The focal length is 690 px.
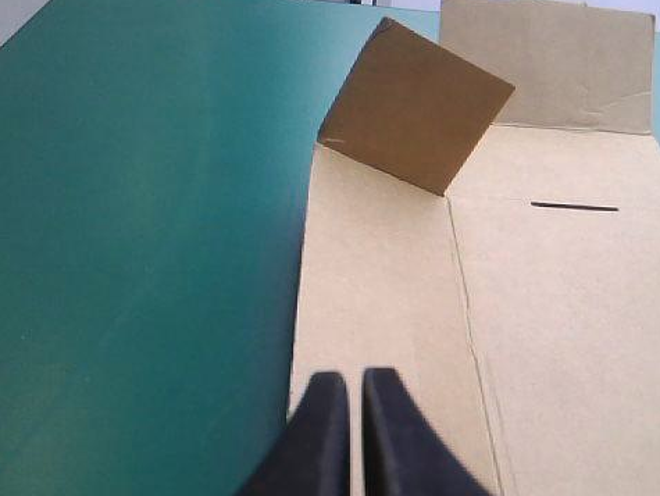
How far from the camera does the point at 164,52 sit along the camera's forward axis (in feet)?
2.013

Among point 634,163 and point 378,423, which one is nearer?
point 378,423

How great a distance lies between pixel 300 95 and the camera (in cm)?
57.0

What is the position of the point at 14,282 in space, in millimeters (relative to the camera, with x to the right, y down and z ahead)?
(-174, 19, 388)

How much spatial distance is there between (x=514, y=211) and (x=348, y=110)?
13.5cm

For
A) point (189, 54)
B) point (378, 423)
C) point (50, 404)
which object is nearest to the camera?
point (378, 423)

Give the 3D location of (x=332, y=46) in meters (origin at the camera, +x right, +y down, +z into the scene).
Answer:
(0.003, -0.190, 0.644)

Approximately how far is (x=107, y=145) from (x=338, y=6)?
0.330 metres

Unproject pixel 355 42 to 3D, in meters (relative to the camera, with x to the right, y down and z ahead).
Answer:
(0.024, -0.197, 0.654)

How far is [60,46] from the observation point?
24.00 inches

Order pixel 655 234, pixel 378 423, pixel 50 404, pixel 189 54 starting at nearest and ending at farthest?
pixel 378 423, pixel 50 404, pixel 655 234, pixel 189 54

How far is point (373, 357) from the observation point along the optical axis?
0.354 metres

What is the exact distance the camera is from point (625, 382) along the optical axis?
35.7 cm

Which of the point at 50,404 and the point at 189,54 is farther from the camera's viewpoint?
the point at 189,54

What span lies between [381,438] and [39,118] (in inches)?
19.53

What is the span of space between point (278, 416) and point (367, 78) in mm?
205

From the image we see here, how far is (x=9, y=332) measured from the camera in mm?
361

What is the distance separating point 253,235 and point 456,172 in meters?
0.141

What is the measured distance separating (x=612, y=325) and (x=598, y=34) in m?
0.275

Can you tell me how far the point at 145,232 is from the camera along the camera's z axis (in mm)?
427

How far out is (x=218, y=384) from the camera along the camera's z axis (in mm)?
342

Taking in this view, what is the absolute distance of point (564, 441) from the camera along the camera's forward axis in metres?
0.328
